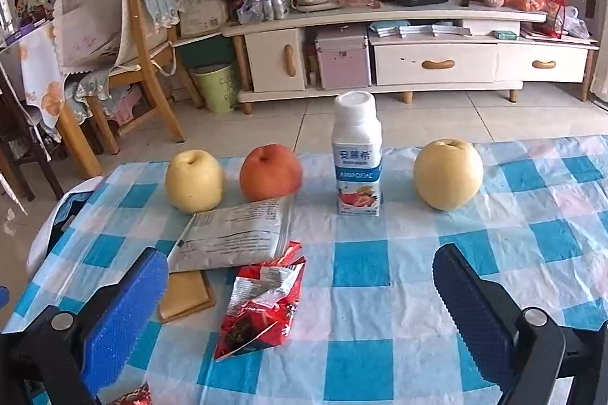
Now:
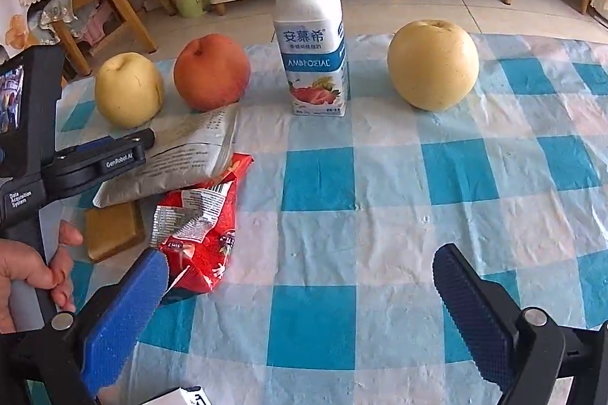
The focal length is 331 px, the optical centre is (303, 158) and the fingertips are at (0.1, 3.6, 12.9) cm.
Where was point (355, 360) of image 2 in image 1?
[394, 392]
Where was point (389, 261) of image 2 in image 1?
[417, 321]
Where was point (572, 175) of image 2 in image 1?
[558, 250]
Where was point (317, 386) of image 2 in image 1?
out of view
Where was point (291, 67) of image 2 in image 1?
[342, 178]
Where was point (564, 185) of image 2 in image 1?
[552, 258]
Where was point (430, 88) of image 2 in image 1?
[446, 193]
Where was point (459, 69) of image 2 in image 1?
[468, 178]
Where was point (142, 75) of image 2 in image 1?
[212, 171]
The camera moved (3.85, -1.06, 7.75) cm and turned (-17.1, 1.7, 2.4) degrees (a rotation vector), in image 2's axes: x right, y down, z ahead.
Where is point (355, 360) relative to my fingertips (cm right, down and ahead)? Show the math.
Match in image 1: (394, 392)
Lens distortion: too large to triangulate
Depth by eye ~ 17.2 cm
Right of the camera ~ 3.2 cm
Down from the camera ~ 12.3 cm
Offset = (right, down, depth) - fingertips = (3.2, 12.3, 17.2) - (0.1, 3.6, 12.9) = (3.1, 8.7, 4.3) cm
Is that point where the fingertips would close? no
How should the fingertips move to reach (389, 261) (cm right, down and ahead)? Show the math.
Match in image 1: (417, 321)
Lens distortion: too large to triangulate
Depth by eye ~ 20.6 cm
Right of the camera ~ 5.7 cm
Down from the camera ~ 6.9 cm
Offset = (right, down, depth) - fingertips = (5.7, 6.9, 20.6) - (0.1, 3.6, 12.9) = (5.6, 3.3, 7.7) cm
Is that point where the fingertips would close? no
